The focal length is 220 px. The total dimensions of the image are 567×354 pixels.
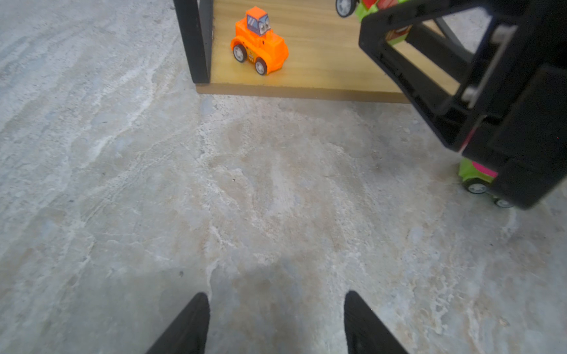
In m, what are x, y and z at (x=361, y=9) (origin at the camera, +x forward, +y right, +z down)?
(0.129, 0.044, -0.090)

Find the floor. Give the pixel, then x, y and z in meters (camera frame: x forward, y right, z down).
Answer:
(205, 178), at (0.150, -0.054, 0.001)

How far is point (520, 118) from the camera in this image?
0.242 feet

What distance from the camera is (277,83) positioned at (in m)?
0.188

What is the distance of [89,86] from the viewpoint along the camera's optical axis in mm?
168

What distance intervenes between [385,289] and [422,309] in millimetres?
24

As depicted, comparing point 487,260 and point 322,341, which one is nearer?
point 322,341

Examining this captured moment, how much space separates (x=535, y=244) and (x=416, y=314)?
0.119 metres

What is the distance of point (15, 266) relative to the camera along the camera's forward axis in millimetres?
111

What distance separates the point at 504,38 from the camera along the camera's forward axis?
0.079m

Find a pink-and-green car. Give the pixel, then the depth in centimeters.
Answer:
[476,178], 17.2 centimeters

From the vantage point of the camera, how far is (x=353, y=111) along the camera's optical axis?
203 millimetres

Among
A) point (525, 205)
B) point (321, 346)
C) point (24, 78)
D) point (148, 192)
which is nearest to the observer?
point (525, 205)

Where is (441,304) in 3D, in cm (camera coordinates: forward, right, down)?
(14.0, 9.7, 7.3)

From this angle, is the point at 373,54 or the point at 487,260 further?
the point at 487,260

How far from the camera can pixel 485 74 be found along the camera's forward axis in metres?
0.086

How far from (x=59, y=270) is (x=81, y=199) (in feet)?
0.124

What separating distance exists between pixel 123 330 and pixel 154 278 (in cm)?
2.4

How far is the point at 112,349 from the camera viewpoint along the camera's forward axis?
0.340 feet
